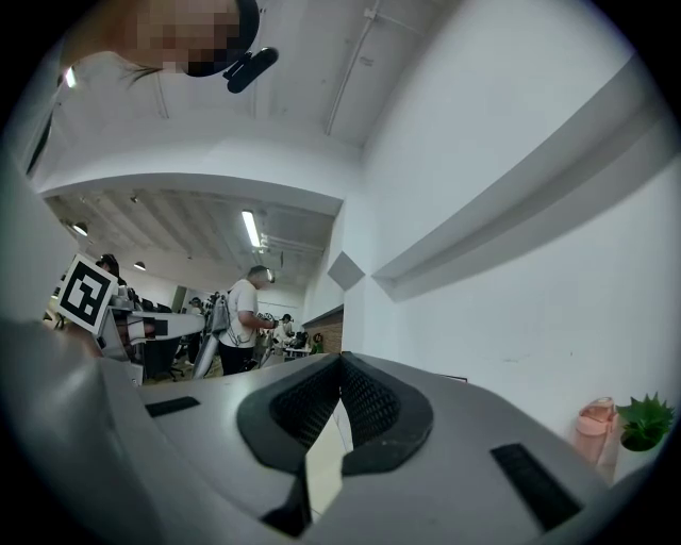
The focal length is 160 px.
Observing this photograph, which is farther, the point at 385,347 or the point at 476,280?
the point at 385,347

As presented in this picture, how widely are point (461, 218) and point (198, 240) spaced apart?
614.9 cm

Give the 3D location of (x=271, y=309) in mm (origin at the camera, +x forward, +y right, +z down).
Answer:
(5452, -2499, 1314)

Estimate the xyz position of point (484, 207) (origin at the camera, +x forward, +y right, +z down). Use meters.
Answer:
(0.369, 0.429, -0.197)

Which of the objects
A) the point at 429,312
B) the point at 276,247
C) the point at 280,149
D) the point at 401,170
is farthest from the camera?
the point at 276,247

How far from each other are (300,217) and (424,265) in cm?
258.4

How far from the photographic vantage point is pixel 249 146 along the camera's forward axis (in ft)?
3.76

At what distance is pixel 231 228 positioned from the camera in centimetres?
355.9

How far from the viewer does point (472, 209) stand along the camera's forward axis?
0.39 meters

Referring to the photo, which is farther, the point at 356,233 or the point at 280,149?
the point at 280,149

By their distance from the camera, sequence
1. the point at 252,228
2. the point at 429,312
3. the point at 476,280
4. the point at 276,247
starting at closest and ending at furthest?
the point at 476,280
the point at 429,312
the point at 252,228
the point at 276,247

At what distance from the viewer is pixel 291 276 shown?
17.501 ft

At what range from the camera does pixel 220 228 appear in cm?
355.1

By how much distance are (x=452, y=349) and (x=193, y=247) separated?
699.4 centimetres

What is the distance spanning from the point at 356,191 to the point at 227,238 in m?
4.34

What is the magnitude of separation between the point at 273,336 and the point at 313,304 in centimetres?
113.1

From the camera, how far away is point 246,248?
4.44 m

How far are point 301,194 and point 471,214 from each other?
1146mm

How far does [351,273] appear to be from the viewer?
1.03 m

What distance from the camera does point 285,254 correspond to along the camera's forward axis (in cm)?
403.0

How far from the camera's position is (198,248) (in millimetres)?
4506

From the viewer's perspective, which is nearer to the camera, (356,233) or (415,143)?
(415,143)

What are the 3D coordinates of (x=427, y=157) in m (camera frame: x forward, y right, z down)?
(0.557, 0.369, -0.498)
